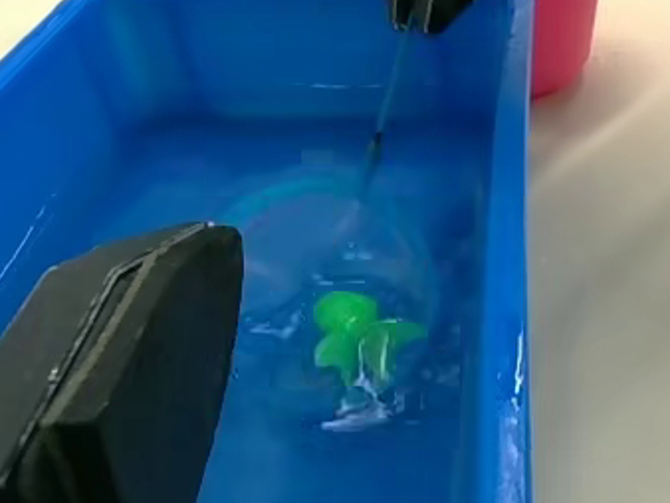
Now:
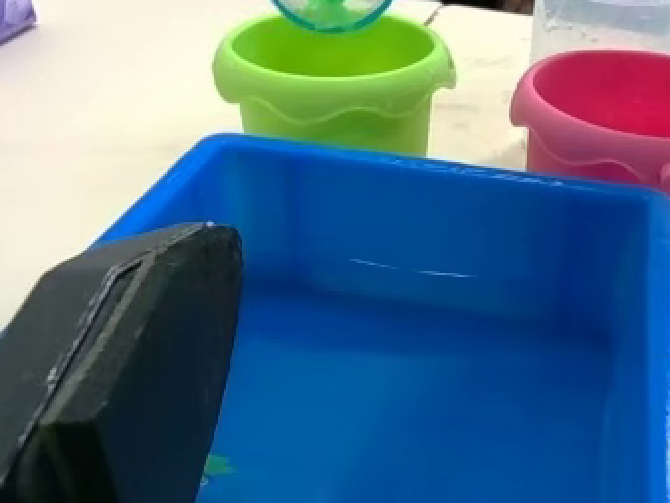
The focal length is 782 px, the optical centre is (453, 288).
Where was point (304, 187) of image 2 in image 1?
[186, 21]
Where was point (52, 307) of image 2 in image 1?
on the gripper
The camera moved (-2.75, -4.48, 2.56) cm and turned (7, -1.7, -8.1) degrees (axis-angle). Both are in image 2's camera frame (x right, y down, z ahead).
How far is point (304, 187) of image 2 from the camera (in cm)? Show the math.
Same point in image 1: (186, 21)
Lens distortion: small
With the camera's turn undone = (186, 21) rotated by (-7, 1.7, 8.1) degrees = (252, 94)
Disparity in y = 94 - 187 = -93 px
Pixels from centre = 94 - 288 = -194 px
Depth = (focal length * move down - pixels from centre * move ahead) / disparity = (782 * (-4.48) - (-194) * 2.56) / (-93) = (-3503.36 - (-496.64)) / (-93) = -3006.72 / (-93) = 32.3 cm
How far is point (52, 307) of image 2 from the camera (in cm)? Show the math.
Same point in image 1: it moves with the camera, so can't triangulate
Estimated depth: about 6.6 cm
